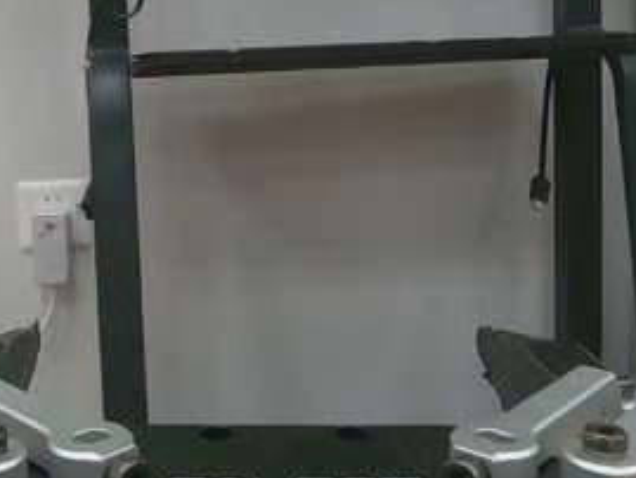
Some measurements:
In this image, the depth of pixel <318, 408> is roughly 48.2 in.
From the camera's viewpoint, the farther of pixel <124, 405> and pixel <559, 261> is pixel <559, 261>.
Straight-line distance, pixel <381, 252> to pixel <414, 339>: 4.9 in.
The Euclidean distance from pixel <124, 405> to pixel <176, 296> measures 12.5 in.
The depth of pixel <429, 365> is 48.7 in.
